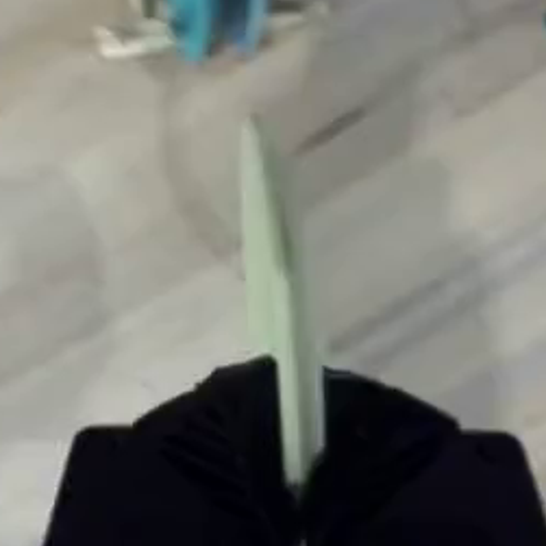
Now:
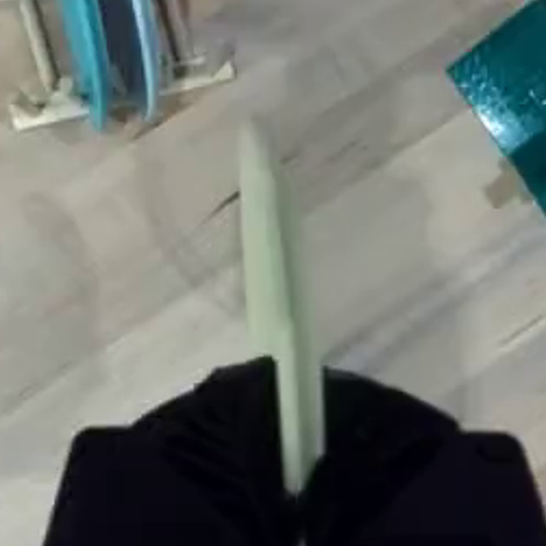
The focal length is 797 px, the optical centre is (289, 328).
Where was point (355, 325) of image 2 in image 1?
[431, 277]
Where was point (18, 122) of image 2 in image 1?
[106, 50]
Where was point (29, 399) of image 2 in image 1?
[100, 334]
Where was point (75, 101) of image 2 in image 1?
[165, 31]
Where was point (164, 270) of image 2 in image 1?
[242, 211]
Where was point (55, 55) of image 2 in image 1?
out of view
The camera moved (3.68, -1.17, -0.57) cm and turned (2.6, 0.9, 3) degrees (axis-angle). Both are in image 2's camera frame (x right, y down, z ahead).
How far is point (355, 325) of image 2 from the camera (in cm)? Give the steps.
Match in image 1: (431, 277)
Lens distortion: small
Corrected for the turn = (431, 277) rotated by (-2.6, -0.9, -3) degrees = (416, 306)
Disparity in x = 416 − 355 = 61 px
Pixels from centre = 416 − 289 = 127 px
Depth = (focal length × move right − pixels from centre × move ahead) ÷ disparity = (797 × 3.68 − 127 × (-0.57)) ÷ 61 = (2932.96 − (-72.39)) ÷ 61 = 3005.35 ÷ 61 = 49.3 cm
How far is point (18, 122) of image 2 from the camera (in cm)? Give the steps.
Match in image 1: (106, 50)
Lens distortion: small
Corrected for the turn = (106, 50) rotated by (-2.6, -0.9, -3) degrees = (82, 99)
Disparity in x = 82 − 18 = 64 px
Pixels from centre = 82 − 289 = -207 px
Depth = (focal length × move right − pixels from centre × move ahead) ÷ disparity = (797 × 3.68 − (-207) × (-0.57)) ÷ 64 = (2932.96 − 117.99) ÷ 64 = 2814.97 ÷ 64 = 44.0 cm
